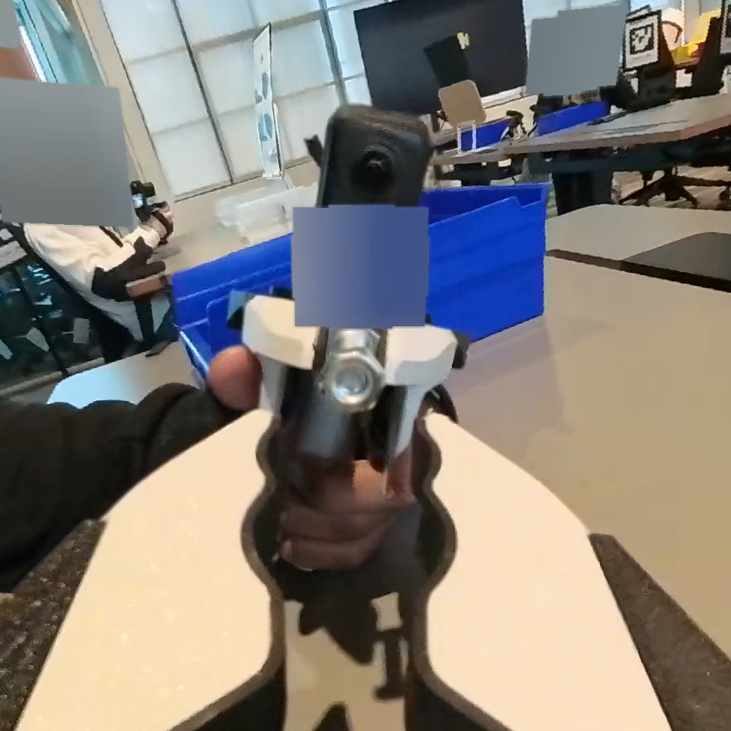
- the spot at pixel (550, 673) camera depth: 6.6 centimeters
- depth order the nut at (358, 370) vs the spot at pixel (658, 190) - farther: the spot at pixel (658, 190)
- Distance (the nut at (358, 370), the spot at pixel (195, 662)): 8.5 centimeters
- the spot at pixel (101, 594) depth (from camera): 7.4 centimeters
- camera depth of the spot at pixel (652, 493): 27.7 centimeters
